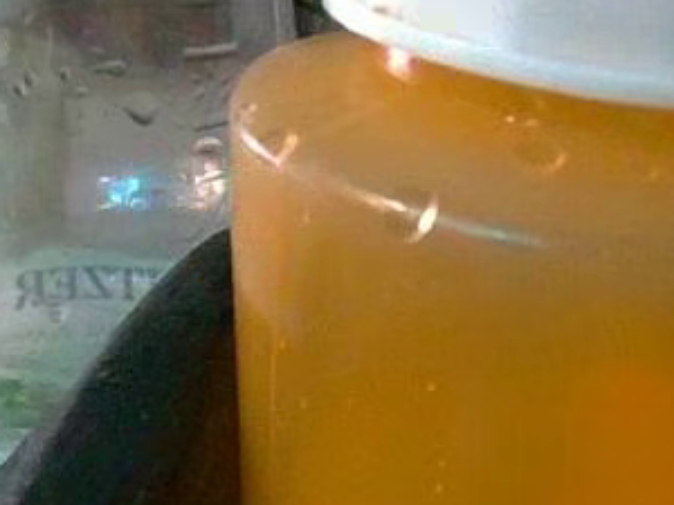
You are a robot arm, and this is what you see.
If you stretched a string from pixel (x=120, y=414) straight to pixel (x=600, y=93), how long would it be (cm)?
about 3.8 cm
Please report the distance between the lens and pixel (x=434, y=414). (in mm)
about 58 mm
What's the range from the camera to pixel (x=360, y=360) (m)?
about 0.059 m
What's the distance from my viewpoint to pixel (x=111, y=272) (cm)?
about 11.2 cm
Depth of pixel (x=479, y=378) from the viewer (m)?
about 0.056 m
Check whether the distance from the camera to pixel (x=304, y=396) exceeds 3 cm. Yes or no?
yes
